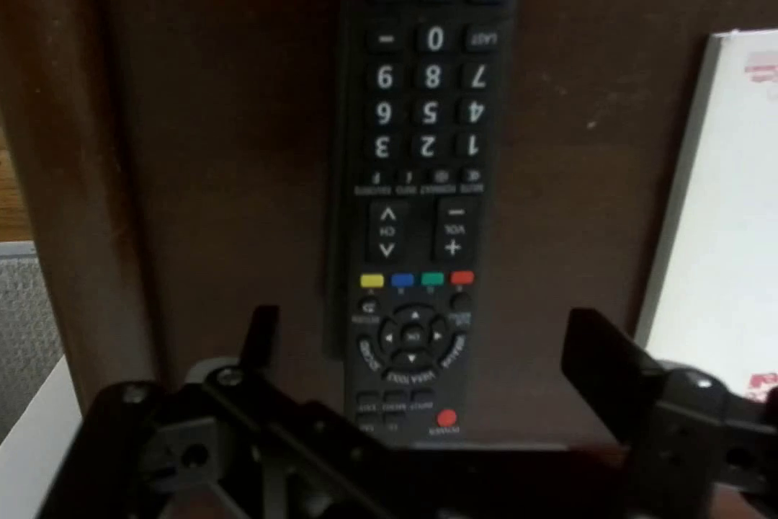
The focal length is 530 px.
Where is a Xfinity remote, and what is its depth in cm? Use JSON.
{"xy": [423, 47], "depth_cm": 16.0}
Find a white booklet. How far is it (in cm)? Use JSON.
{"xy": [709, 314], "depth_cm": 24.5}
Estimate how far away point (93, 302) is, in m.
0.220
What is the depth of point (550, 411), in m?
0.284
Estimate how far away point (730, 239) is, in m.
0.229
